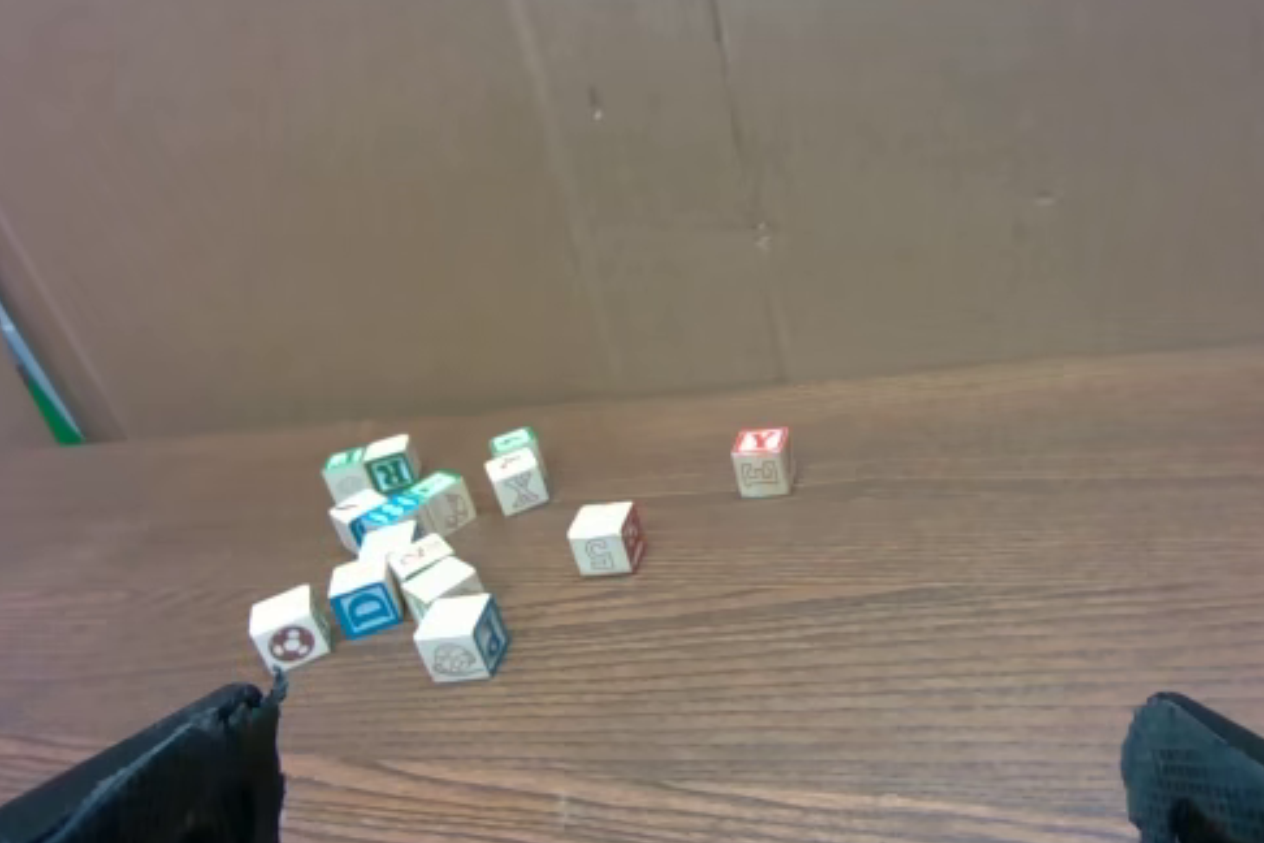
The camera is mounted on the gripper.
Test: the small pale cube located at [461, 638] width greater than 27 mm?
Yes.
